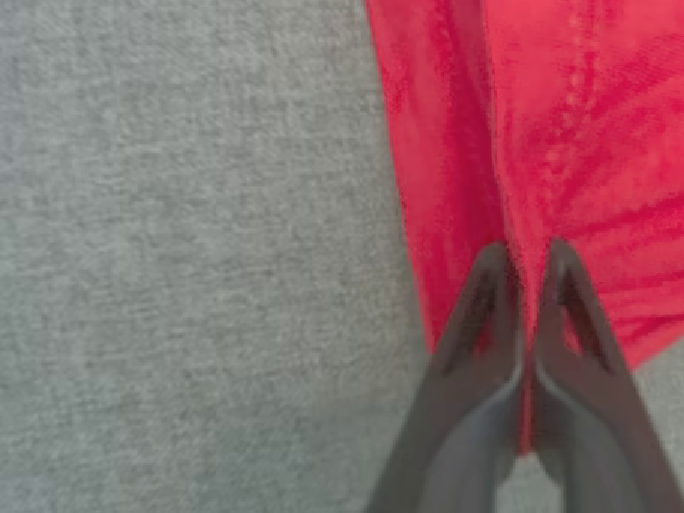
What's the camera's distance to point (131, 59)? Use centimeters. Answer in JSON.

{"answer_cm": 12.1}

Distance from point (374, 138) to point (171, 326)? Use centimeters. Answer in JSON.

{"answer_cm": 4.3}

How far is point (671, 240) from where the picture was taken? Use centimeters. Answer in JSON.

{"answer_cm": 11.1}

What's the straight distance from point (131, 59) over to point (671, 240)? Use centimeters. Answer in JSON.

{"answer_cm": 9.0}

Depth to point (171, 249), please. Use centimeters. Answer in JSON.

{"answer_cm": 12.1}

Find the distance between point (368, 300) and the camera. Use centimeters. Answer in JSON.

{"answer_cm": 12.0}

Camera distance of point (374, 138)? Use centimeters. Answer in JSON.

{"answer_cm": 11.9}

